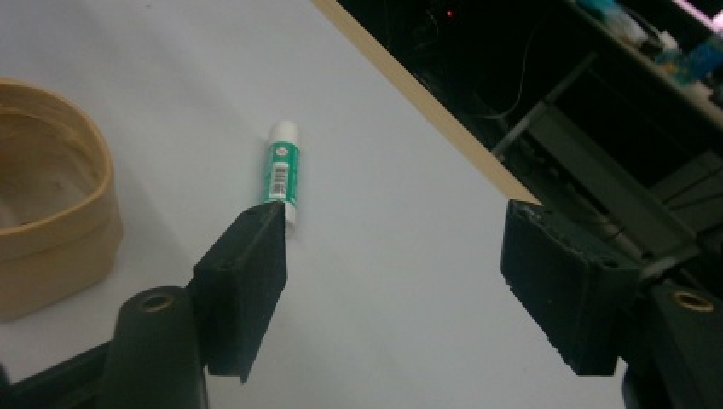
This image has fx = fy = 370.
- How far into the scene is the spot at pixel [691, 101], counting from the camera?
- 101.9 centimeters.
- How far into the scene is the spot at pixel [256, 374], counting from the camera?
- 19.9 centimeters.
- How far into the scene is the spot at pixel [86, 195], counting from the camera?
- 20.9 centimeters.
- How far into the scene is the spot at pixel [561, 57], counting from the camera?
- 137.5 centimeters.
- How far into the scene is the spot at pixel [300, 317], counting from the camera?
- 22.8 centimeters.
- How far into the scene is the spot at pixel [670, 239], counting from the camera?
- 141.0 centimeters.
